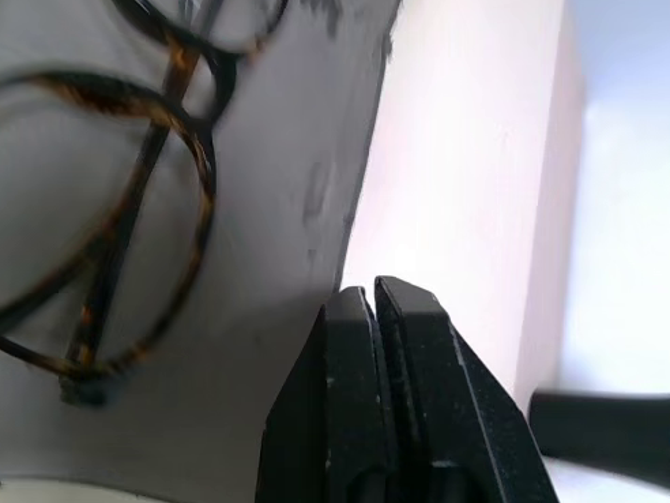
the surface at x=48, y=304 distance from lens = 3.3 in
more distant: the surface at x=350, y=342 or the surface at x=214, y=97 = the surface at x=214, y=97
distance between the surface at x=48, y=304 and the surface at x=341, y=400 = 2.1 in
sensor-to-surface at x=213, y=184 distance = 4.1 in
depth reading for the surface at x=145, y=153 = 3.9 in
depth to the surface at x=473, y=391 = 2.5 in
the surface at x=341, y=400 camera depth = 2.4 in
Distance (the surface at x=213, y=184, the surface at x=473, y=391) = 2.5 in
